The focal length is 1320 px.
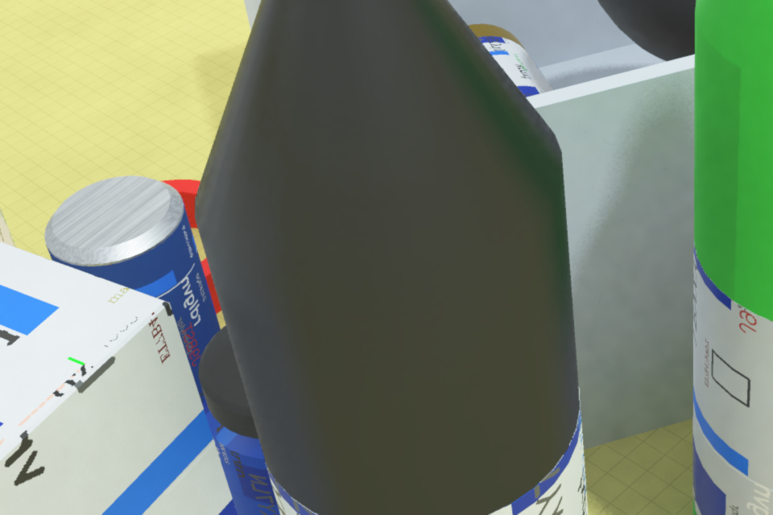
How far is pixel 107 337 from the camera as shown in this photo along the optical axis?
0.31 m

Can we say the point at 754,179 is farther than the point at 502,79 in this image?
Yes

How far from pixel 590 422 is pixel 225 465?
0.16 metres

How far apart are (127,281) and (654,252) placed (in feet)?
0.64

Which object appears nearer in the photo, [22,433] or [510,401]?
[22,433]

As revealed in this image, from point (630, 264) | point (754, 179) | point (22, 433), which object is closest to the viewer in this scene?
point (22, 433)

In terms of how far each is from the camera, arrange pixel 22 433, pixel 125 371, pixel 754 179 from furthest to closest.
pixel 754 179
pixel 125 371
pixel 22 433

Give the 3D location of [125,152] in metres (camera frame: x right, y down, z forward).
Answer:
(-0.154, -0.062, 0.779)

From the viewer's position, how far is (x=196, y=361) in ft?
1.70

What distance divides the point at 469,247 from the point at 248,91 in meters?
0.06

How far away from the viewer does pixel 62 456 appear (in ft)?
0.98

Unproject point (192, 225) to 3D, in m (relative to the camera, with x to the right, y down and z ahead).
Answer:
(-0.104, -0.017, 0.709)

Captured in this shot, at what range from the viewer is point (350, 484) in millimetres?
320

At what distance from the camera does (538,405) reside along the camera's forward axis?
319 mm

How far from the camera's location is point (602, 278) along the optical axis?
49.4 centimetres

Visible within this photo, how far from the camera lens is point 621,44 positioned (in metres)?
0.79

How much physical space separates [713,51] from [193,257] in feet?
0.77

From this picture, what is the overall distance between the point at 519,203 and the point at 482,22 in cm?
48.4

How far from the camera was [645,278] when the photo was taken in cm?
49.9

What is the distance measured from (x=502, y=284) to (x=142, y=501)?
10.9 centimetres

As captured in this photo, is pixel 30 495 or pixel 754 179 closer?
pixel 30 495

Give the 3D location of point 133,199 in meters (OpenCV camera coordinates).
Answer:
(-0.095, -0.022, 0.498)

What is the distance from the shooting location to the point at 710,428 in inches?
16.58
